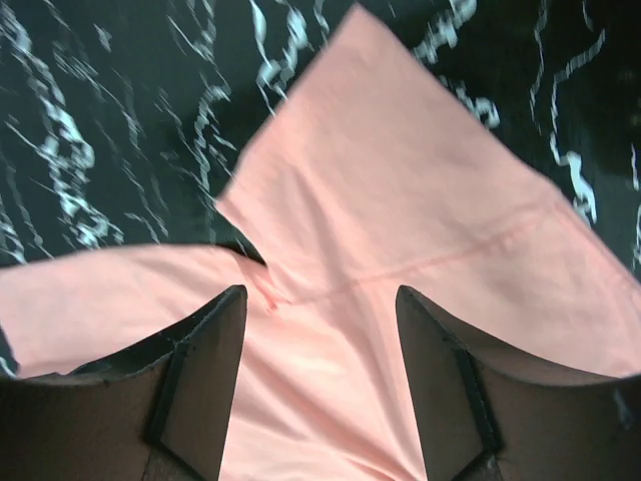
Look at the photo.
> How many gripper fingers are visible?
Two
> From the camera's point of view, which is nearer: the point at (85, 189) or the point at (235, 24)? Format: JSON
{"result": "point at (235, 24)"}
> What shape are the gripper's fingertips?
They taper to narrow, rounded tips.
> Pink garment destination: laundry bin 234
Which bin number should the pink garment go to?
The pink garment should go to bin 234.
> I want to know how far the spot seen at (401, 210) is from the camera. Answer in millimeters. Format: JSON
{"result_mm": 281}
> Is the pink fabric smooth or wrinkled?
Wrinkled
